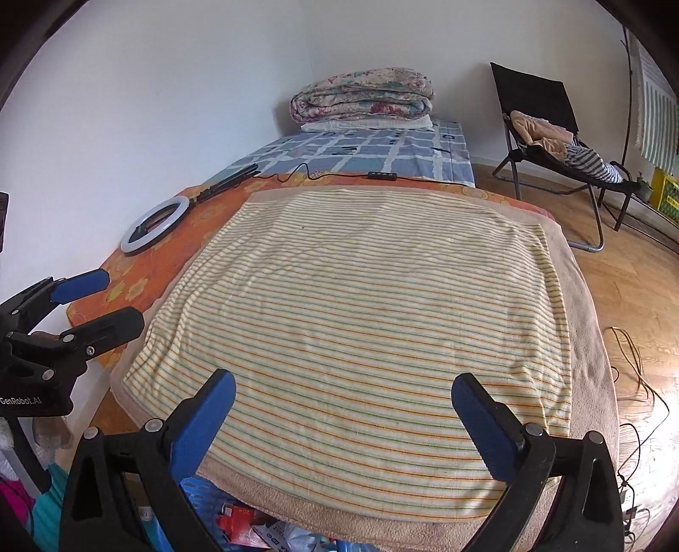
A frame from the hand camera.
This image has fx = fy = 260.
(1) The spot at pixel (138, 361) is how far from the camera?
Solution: 26.2 cm
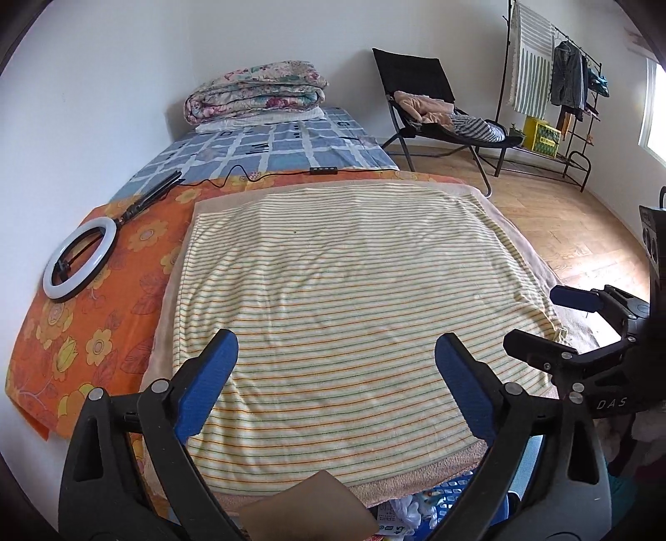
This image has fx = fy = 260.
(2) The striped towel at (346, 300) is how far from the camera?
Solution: 31.2 cm
